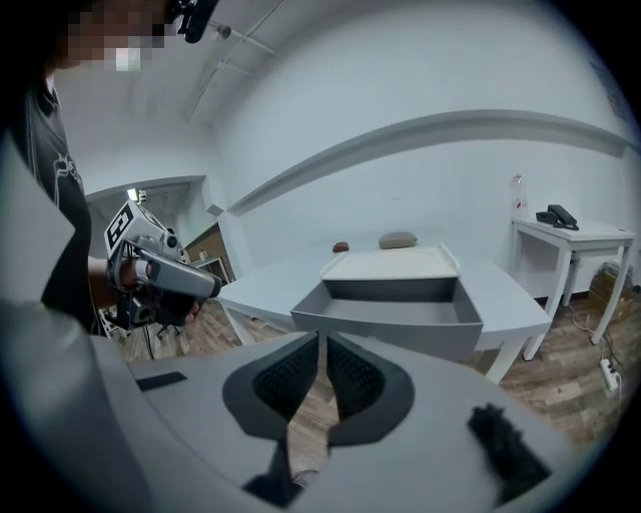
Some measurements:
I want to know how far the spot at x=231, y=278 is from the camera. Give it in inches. 119.6 in
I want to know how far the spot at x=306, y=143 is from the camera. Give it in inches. 43.1 in
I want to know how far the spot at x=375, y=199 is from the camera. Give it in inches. 44.0 in
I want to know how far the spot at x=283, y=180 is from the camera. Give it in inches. 59.3 in
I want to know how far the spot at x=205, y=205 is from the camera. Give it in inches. 81.0 in
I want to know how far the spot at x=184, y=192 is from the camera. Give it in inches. 126.4 in
